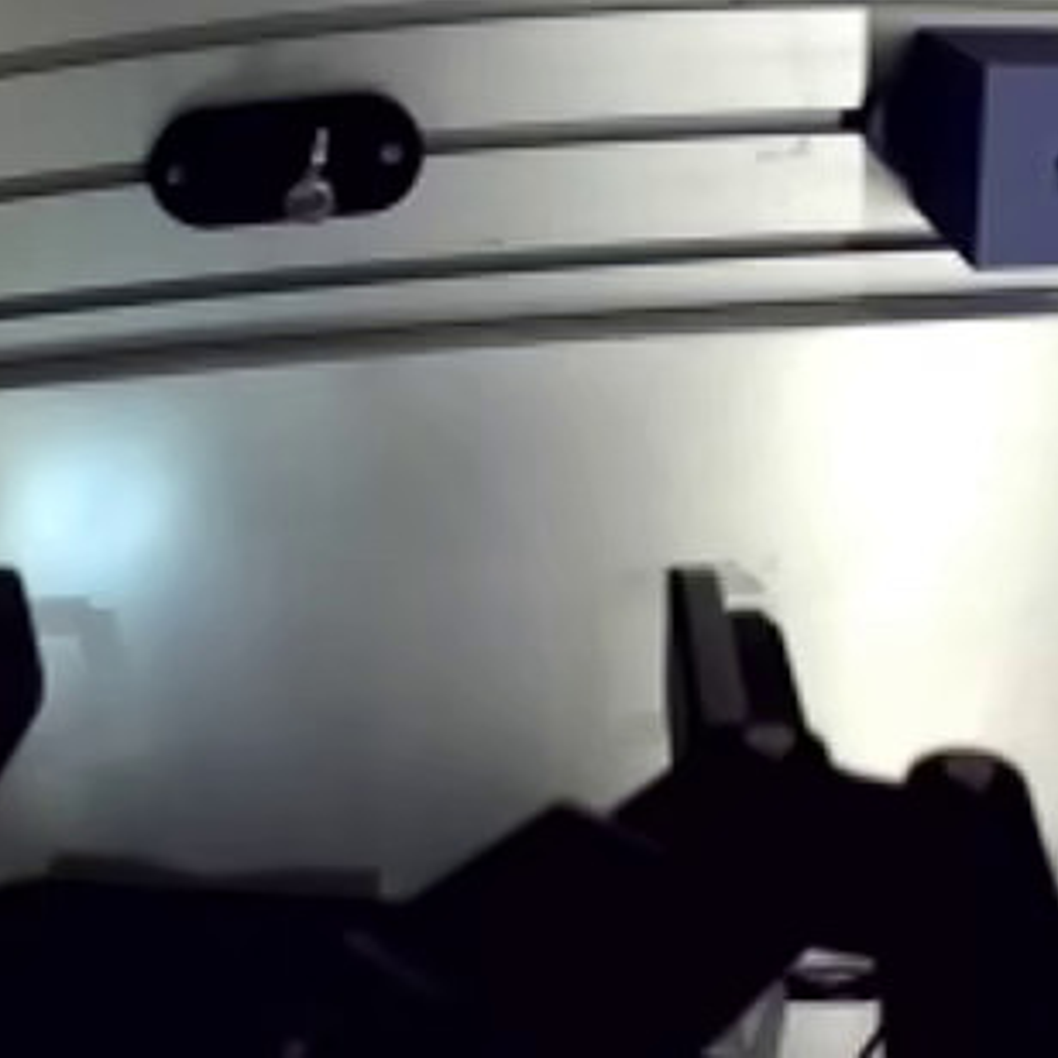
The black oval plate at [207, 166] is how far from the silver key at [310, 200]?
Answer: Around 0.058 meters.
